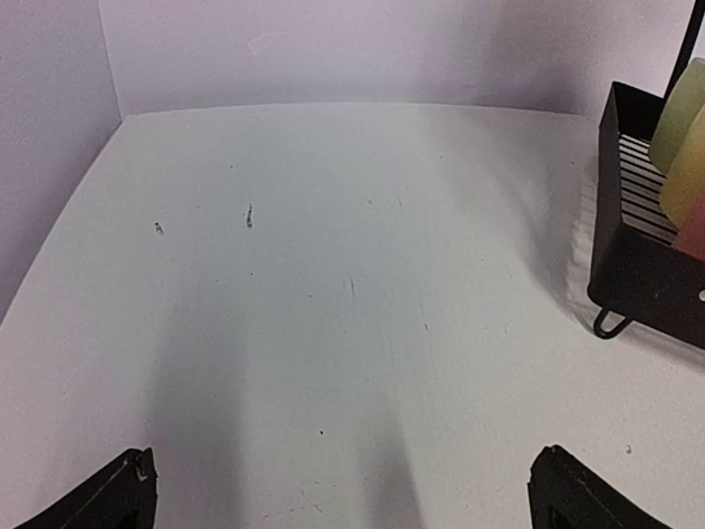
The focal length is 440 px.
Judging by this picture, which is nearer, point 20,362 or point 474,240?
point 20,362

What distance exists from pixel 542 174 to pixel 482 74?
0.543ft

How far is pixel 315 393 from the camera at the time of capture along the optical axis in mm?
196

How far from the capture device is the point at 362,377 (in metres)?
0.203

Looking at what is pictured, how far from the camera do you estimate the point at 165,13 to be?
359 mm

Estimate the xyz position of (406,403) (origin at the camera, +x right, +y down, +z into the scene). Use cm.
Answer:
(2.5, 6.3, 19.4)

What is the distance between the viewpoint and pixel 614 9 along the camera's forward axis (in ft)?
1.268

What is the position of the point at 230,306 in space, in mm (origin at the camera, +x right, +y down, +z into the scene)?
(-66, 23, 231)

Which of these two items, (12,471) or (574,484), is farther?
(12,471)

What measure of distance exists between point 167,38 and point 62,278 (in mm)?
274

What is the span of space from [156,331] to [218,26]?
316 millimetres

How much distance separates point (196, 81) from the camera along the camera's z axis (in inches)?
16.38

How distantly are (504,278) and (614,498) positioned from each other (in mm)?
195

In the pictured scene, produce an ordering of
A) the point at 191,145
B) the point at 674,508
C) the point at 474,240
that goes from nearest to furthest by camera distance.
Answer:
the point at 674,508
the point at 474,240
the point at 191,145

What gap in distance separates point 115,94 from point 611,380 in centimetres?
50.4

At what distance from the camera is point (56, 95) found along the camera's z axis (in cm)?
28.7

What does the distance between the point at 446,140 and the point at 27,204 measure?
0.348m

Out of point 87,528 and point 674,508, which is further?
point 674,508

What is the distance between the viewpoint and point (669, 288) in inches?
7.14

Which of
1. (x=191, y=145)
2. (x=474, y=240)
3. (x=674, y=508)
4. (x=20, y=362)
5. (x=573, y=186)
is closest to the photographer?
(x=674, y=508)

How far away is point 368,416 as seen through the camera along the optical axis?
18.8 centimetres

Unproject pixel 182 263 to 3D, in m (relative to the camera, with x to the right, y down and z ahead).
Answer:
(-0.103, 0.000, 0.255)

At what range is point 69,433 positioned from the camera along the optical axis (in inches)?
6.63
